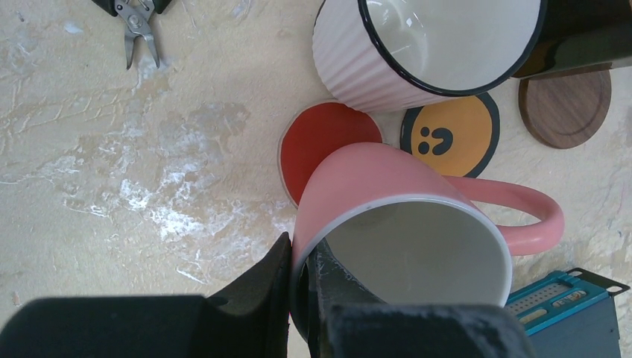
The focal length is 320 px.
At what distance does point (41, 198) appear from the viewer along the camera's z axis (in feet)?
0.634

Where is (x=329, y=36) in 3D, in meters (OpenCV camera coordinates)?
(0.004, -0.075, 0.165)

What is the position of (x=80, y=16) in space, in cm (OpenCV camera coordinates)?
(-14.2, -9.7, 18.7)

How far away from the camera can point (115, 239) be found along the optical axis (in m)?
0.205

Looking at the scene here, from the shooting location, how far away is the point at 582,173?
286 mm

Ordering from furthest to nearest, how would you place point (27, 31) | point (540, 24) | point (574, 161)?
point (574, 161), point (27, 31), point (540, 24)

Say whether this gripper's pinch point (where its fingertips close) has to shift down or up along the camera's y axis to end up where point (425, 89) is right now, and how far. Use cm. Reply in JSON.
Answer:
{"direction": "up", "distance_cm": 6.3}

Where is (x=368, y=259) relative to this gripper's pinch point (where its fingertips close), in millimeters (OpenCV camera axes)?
(34, 17, 26)

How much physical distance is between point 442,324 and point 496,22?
0.168 m

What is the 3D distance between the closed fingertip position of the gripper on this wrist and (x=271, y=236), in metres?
0.086

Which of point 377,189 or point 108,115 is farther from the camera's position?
point 108,115

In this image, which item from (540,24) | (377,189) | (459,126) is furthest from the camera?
(459,126)

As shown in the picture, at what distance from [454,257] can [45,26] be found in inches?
10.01

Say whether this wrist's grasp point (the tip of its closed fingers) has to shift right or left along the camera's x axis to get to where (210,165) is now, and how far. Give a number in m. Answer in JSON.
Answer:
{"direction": "left", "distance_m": 0.066}

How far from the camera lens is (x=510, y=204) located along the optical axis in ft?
0.483

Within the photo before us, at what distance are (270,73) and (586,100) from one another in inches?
10.52

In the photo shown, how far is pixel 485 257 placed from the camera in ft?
0.399

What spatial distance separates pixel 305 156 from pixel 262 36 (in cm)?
8.4

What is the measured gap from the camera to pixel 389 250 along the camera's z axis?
0.570 ft

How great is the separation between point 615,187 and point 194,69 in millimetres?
376

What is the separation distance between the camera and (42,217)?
19.5cm

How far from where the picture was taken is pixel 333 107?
0.745ft

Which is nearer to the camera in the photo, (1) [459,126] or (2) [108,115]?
(2) [108,115]

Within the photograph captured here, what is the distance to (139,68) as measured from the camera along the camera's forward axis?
0.646 ft

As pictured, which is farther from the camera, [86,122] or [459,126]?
[459,126]

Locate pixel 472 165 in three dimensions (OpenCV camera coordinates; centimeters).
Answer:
(12.2, -1.3, 25.7)

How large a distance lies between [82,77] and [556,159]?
36.3cm
